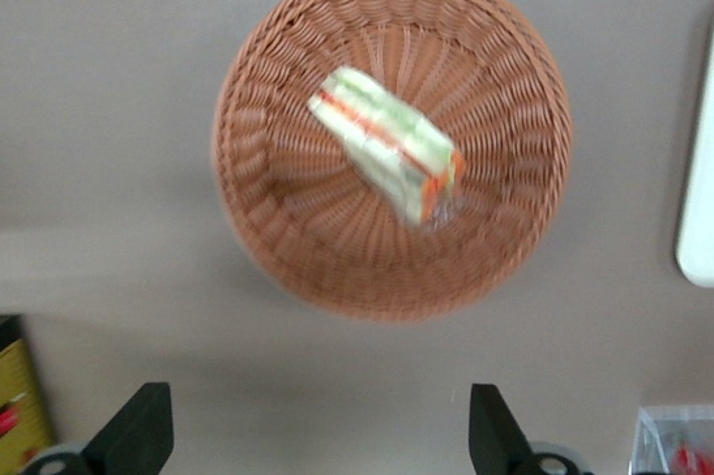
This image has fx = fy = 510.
Judging by the picture, is the sandwich right of the gripper or left of it?
Answer: Right.
Is the sandwich found to the left or right of the basket near [268, 222] in this wrist-cam image?
Answer: Right.
Vertically in the image, from the sandwich to the basket near [268, 222]: up or down?
Answer: Down.
